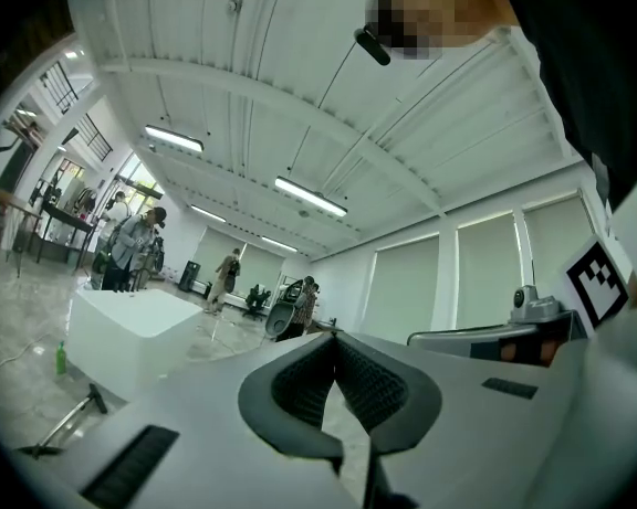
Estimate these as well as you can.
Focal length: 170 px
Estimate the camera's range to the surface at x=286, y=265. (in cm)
550.6
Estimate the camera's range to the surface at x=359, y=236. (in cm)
379.2
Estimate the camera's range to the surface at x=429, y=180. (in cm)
181.7
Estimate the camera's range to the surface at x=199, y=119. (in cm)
180.0
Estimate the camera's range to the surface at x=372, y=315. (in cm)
298.5
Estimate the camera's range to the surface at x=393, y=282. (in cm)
282.7
